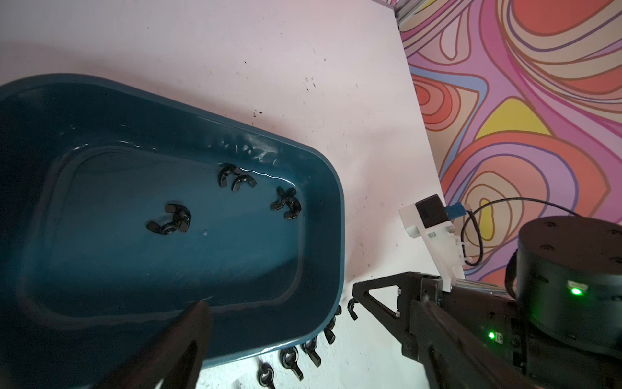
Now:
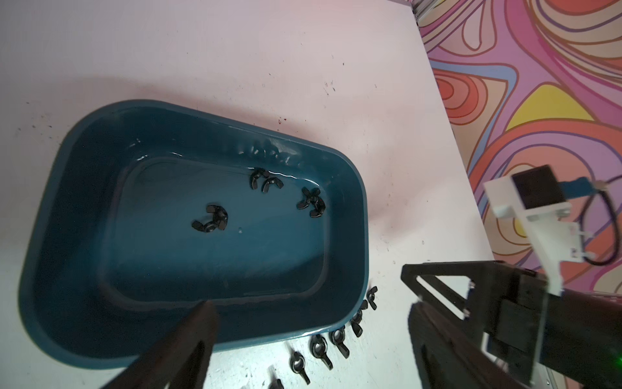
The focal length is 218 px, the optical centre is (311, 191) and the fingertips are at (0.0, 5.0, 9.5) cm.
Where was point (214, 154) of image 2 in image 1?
[176, 145]
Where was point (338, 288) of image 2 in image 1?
[312, 293]
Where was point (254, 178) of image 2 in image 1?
[223, 175]
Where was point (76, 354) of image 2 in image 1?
out of view
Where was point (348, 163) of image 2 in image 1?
[326, 164]
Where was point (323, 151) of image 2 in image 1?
[301, 149]
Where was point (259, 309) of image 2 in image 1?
[225, 320]
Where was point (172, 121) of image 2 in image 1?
[121, 104]
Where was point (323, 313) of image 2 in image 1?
[297, 321]
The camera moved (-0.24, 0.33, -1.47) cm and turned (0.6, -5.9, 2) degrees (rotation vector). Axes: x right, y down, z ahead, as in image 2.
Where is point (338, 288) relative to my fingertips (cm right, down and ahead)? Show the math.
Match in image 1: (312, 293)
Lens distortion: small
Corrected for the turn = (312, 293) rotated by (-0.6, 5.9, -2) degrees = (338, 296)
Shift in y = 296 - 288 = 8 px, too small to triangulate
Depth by eye ≈ 24.5 cm
Right of the camera ≈ 3.0 cm
Down from the camera ≈ 10.2 cm
From the fingertips = (right, down, depth) - fingertips = (3.0, 10.2, 24.5) - (0.0, 5.0, 9.5) = (3.0, 5.2, 15.0) cm
Would closing now pinch that exact spot? no
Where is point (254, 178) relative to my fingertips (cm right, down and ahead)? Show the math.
Match in image 1: (223, 175)
Lens distortion: small
Corrected for the turn = (223, 175) rotated by (-0.6, 5.9, -2) degrees = (248, 180)
Shift in x = 248 - 254 = -6 px, too small to triangulate
Depth by eye ≈ 24.7 cm
Right of the camera = (x - centre x) × depth / focal length = (254 - 311) × 24.7 / 218 = -6.5 cm
Down from the camera = (y - centre y) × depth / focal length = (178 - 191) × 24.7 / 218 = -1.5 cm
From the fingertips = (right, down, depth) - fingertips = (-6.5, -1.5, 24.7) - (0.0, 5.0, 9.5) = (-6.5, -6.5, 15.2) cm
Would closing now pinch that exact spot? no
